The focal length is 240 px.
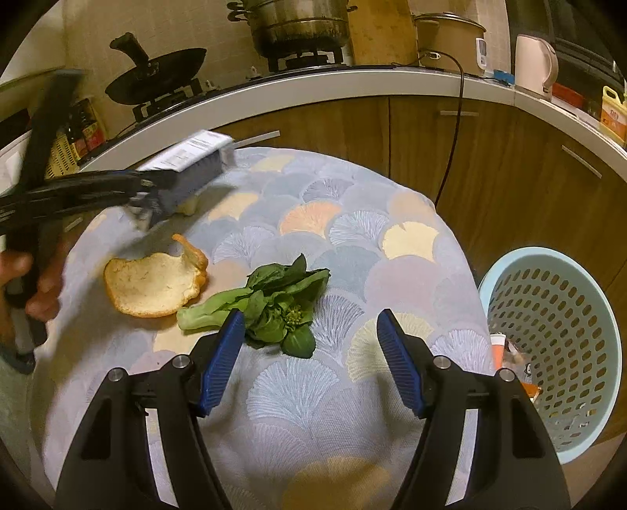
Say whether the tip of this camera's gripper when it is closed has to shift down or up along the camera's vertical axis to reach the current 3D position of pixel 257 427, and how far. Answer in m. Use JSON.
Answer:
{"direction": "down", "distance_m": 0.059}

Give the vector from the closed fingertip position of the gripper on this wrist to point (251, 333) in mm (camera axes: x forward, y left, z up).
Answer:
(11, 39, -11)

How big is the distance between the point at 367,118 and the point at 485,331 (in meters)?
0.42

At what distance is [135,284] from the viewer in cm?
16.1

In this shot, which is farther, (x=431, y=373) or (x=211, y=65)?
(x=211, y=65)

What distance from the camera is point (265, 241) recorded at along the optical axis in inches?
8.01

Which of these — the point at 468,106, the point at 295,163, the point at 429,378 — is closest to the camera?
the point at 429,378

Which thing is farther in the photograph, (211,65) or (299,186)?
(211,65)

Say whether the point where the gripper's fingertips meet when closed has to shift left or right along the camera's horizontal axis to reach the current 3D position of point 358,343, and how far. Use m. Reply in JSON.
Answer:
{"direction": "right", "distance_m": 0.026}

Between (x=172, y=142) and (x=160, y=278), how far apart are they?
0.927ft

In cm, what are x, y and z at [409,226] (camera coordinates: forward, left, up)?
(19.4, -8.3, 2.5)

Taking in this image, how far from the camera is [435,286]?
0.15 meters

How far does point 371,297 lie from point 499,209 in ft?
2.58

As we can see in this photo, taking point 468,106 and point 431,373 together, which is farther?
point 468,106

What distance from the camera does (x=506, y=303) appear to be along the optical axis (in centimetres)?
26.3

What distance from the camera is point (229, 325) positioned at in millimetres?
102

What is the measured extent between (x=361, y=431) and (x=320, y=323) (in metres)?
0.07

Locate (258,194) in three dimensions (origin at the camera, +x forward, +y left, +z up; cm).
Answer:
(25.6, 6.1, 6.8)

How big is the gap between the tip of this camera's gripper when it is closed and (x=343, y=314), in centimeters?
2.8

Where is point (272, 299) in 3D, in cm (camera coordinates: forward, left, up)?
(13.5, 2.3, -2.5)

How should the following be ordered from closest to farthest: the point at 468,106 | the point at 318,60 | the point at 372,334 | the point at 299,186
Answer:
the point at 372,334 < the point at 299,186 < the point at 468,106 < the point at 318,60

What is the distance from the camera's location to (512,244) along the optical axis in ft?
1.99

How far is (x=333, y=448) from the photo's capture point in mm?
96

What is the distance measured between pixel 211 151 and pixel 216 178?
33 millimetres

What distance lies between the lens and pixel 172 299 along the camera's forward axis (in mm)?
163

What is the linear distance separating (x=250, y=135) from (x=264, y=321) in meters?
0.35

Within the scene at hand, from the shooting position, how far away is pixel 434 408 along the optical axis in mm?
56
